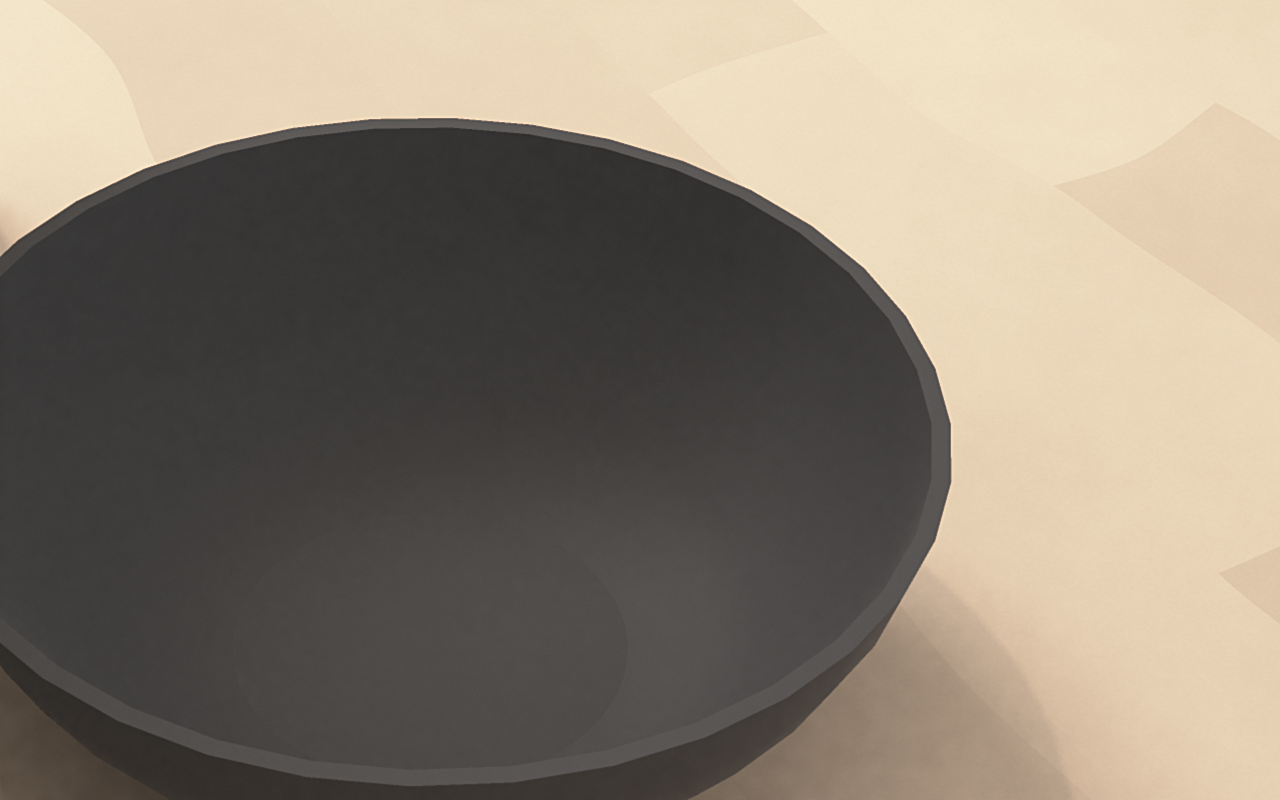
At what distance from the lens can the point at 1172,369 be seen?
0.57m

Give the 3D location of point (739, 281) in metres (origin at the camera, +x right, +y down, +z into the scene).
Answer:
(0.017, -0.020, 0.519)

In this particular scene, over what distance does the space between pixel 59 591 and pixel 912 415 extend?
0.448 feet

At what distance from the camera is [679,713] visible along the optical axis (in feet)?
1.60

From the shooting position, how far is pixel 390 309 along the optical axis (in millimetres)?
535

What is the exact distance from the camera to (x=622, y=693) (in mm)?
492

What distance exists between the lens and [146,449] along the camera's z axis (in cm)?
51.2

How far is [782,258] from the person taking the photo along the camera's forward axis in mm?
513

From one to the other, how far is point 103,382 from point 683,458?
0.10 meters

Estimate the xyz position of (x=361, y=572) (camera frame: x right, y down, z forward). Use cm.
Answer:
(-4.6, 2.9, 51.2)

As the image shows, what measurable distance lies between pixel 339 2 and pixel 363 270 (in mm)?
140

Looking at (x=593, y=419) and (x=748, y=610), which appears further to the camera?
(x=593, y=419)

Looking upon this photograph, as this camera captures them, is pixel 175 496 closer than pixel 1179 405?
Yes

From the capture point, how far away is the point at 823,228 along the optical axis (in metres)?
0.60

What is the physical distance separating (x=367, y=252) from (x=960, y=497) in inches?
4.42

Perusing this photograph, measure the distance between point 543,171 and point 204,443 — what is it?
74 millimetres

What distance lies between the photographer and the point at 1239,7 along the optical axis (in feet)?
2.21

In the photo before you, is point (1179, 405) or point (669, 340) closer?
point (669, 340)

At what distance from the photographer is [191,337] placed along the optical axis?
0.52m

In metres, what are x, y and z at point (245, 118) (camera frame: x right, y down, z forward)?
(-0.080, -0.057, 0.621)

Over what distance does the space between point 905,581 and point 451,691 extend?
86mm
